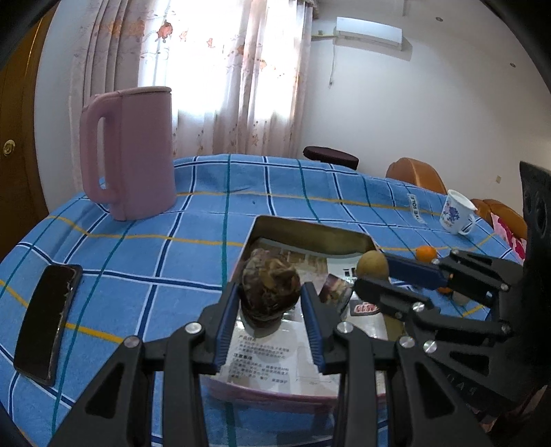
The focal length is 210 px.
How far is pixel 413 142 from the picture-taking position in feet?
6.21

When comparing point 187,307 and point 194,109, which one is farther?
point 194,109

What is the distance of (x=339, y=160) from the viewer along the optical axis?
193.9cm

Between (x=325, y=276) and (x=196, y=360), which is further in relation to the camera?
(x=325, y=276)

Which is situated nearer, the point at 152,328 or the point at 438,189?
the point at 152,328

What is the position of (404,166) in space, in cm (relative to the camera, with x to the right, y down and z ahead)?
(113.0, -58.0, 143.6)

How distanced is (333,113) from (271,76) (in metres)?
1.03

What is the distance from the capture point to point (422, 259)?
0.28 m

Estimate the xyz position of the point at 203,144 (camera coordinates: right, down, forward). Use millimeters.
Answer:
(-406, -561, 1165)

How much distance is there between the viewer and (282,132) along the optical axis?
2039mm

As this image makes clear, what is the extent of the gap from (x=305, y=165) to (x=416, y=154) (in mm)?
2399

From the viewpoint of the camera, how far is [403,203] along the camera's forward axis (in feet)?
1.49

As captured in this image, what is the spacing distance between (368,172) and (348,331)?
2681 millimetres

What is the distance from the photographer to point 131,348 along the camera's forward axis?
5.8 cm

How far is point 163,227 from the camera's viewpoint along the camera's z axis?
285 millimetres

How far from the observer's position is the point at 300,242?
0.27 meters

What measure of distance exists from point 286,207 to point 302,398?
32.8cm

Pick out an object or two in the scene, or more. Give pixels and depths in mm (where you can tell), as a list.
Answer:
- checked tablecloth (172,240): 261 mm
- wall air conditioner (368,31)
